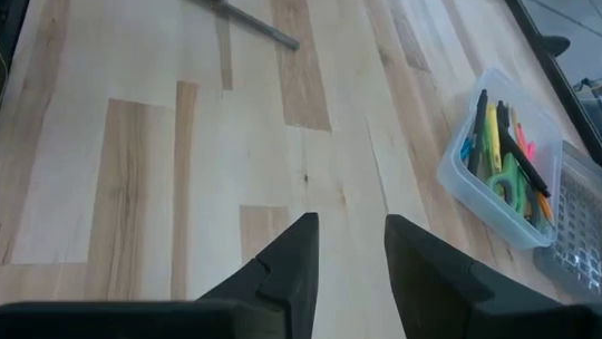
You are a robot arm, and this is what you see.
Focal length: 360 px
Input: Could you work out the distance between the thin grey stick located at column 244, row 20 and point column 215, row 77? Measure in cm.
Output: 8.3 cm or so.
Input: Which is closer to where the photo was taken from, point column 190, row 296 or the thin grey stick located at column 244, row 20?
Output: Point column 190, row 296 is in front.
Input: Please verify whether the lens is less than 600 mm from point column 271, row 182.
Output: yes
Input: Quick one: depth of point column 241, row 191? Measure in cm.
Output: That's 26.1 cm.
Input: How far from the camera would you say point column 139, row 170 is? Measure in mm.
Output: It's 238 mm away.
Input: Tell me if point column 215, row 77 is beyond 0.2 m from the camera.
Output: yes
